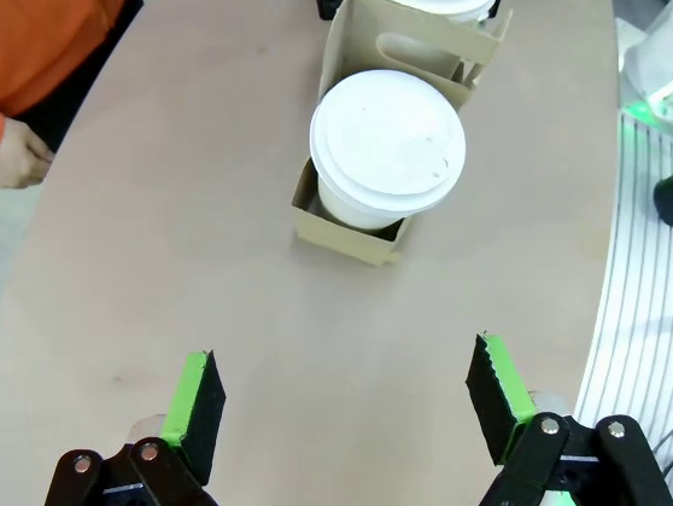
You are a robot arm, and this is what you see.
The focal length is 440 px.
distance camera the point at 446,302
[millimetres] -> 398 millimetres
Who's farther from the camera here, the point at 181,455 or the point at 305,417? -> The point at 305,417
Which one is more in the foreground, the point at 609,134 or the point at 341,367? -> The point at 341,367
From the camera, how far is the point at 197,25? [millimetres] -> 460 millimetres
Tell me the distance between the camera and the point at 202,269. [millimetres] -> 399 millimetres
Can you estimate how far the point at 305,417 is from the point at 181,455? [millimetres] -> 289 millimetres
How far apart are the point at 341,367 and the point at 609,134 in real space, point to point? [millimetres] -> 415 millimetres
